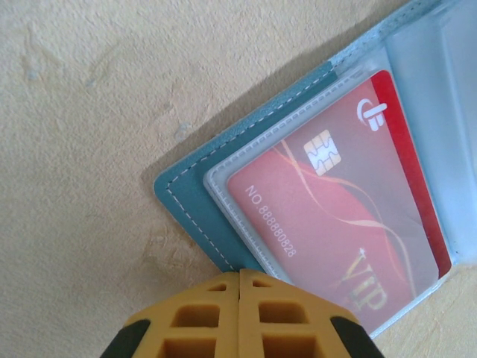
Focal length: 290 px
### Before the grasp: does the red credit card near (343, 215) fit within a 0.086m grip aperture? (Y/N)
Y

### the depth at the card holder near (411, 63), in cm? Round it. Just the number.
8

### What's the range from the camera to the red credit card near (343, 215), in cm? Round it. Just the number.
9

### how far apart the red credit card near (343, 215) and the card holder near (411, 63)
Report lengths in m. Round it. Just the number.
0.05

